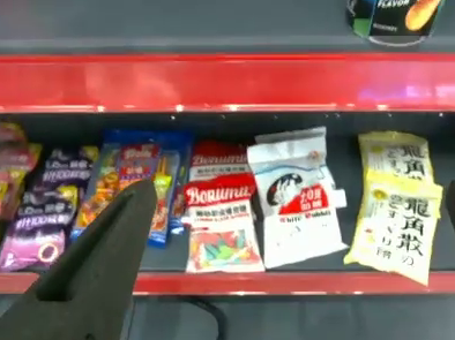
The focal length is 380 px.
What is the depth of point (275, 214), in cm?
64.2
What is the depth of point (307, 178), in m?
0.67
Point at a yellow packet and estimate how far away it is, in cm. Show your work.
Location: (401, 199)
Edge pixels: (358, 215), (433, 235)
Apparent size = √((433 - 358)² + (235 - 215)²) = 78 px
Actual size ≈ 12.6 cm
Distance from the camera = focal length · actual size / apparent size = 380 · 12.6 / 78 = 61.4 cm
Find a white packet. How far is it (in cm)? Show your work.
Location: (288, 163)
Edge pixels: (283, 142), (306, 259)
Apparent size = √((306 - 283)² + (259 - 142)²) = 119 px
Actual size ≈ 21.2 cm
Distance from the camera = focal length · actual size / apparent size = 380 · 21.2 / 119 = 67.7 cm
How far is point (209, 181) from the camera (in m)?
0.68
